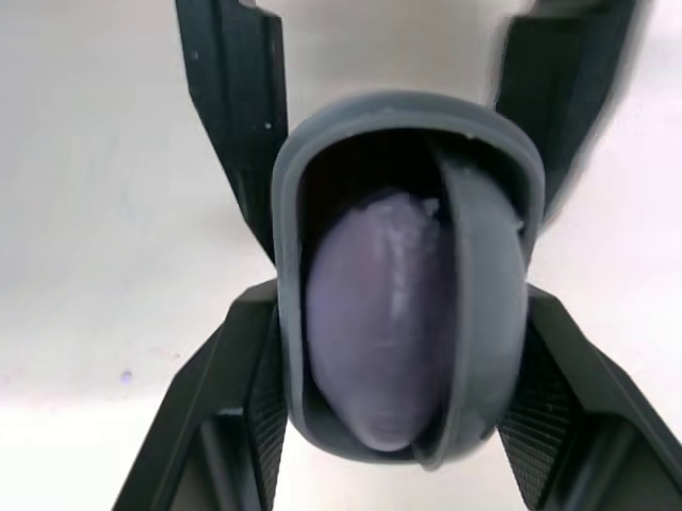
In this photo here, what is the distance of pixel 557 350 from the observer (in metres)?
0.062

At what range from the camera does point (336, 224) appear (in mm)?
64

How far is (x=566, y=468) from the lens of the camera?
6.0cm

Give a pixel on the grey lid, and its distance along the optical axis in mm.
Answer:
(485,310), 58 mm

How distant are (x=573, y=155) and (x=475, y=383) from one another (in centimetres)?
4.2

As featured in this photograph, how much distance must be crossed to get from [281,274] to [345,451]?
1.33 inches

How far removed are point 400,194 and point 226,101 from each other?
1.38 inches

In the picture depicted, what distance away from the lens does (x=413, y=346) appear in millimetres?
60

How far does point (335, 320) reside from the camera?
0.206ft

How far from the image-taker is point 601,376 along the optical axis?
61 mm

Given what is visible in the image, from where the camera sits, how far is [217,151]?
0.239ft

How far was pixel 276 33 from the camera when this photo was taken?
0.228 ft

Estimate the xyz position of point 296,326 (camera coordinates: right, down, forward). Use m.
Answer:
(-0.008, 0.011, 0.067)

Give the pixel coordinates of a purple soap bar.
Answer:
(378, 318)

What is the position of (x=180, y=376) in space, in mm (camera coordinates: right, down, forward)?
(-25, 19, 63)
